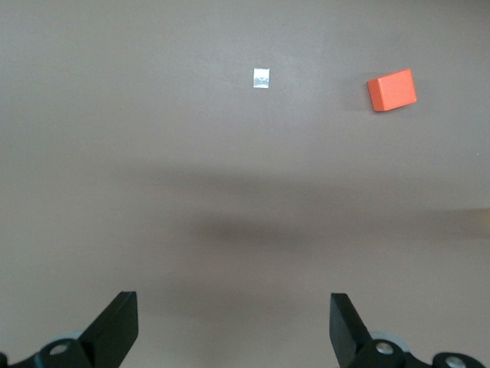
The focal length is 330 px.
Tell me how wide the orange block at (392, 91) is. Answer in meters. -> Probably around 0.061 meters.
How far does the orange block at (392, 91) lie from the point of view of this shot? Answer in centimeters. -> The orange block at (392, 91) sits about 47.0 centimeters away.
